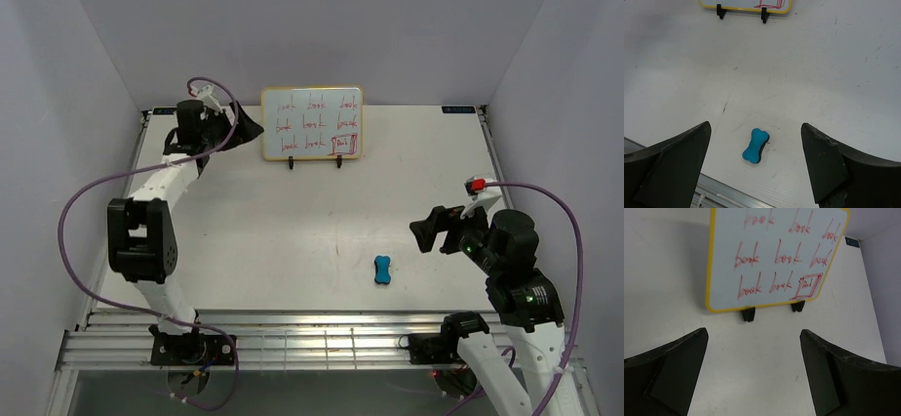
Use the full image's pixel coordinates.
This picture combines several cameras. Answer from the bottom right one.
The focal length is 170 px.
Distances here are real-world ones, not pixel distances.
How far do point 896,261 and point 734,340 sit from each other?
2.358ft

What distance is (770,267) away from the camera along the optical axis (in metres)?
0.309

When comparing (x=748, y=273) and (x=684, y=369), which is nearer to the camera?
(x=684, y=369)

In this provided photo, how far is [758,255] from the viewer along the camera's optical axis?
0.928 ft

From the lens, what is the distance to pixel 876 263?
0.712 m

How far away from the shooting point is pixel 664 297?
27.3 cm

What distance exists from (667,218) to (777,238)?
19.5 centimetres

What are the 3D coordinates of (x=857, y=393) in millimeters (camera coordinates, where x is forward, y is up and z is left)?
(63, -30, -37)

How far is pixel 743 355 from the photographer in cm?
33.4

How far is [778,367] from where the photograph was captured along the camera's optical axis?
14.89 inches

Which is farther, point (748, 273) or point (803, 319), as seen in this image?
point (803, 319)

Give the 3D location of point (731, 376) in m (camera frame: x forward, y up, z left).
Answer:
(0.315, -0.116, 0.051)

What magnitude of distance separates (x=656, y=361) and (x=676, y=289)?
0.761ft

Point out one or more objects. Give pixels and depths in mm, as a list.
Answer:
- board [764,273]: 309 mm

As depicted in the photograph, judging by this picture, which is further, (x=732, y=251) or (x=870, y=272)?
(x=870, y=272)

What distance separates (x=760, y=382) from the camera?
346mm

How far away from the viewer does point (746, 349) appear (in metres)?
0.341

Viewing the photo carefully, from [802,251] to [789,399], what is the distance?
1.046 ft
